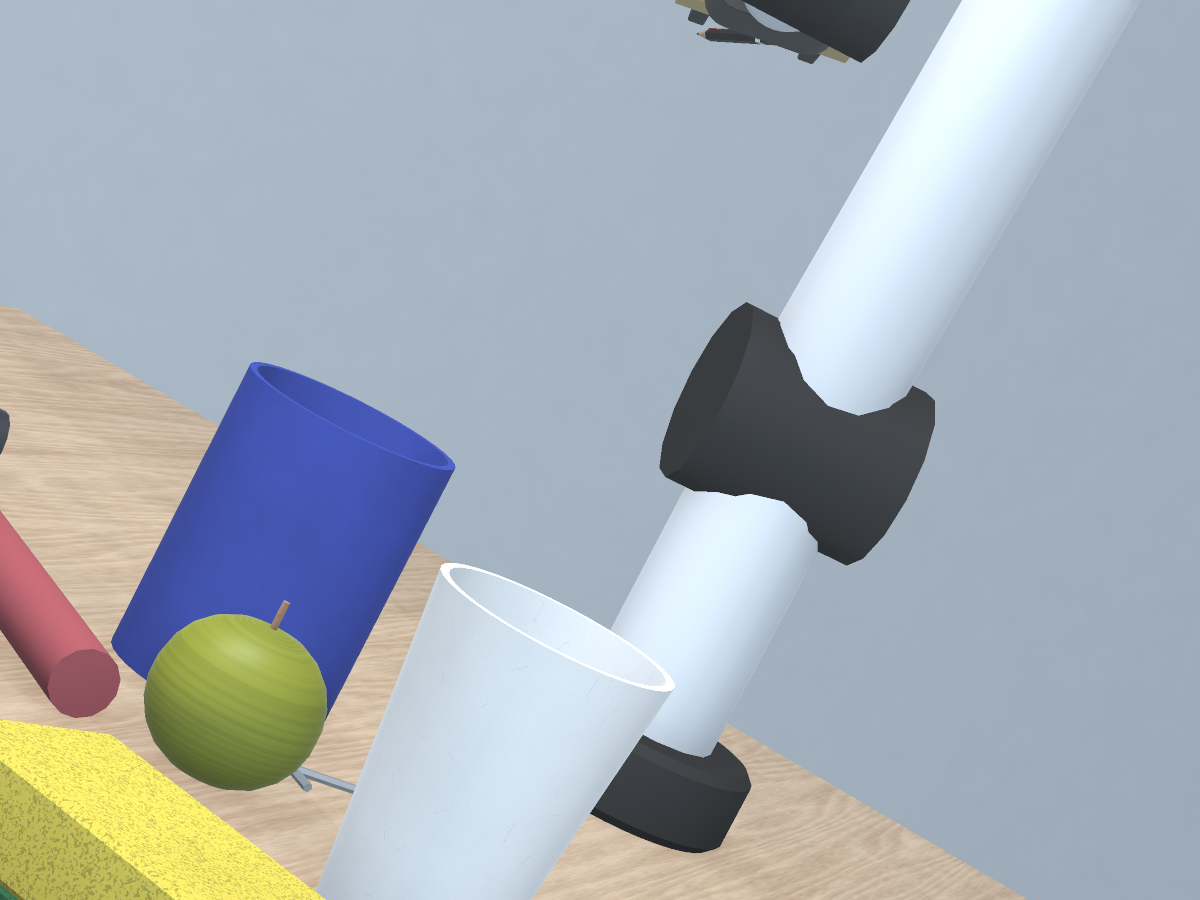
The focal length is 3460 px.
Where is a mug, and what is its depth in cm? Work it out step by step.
Location: (291, 523)
Edge pixels: (180, 504), (383, 606)
Span in the image = sqrt((383 - 180)^2 + (606 - 504)^2) = 227 px
True span ≈ 8.2 cm
Distance = focal length * true span / span in the image = 3460 * 8.2 / 227 = 125.0 cm
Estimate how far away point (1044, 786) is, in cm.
601.6
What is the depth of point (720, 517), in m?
1.389
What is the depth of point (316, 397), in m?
1.299
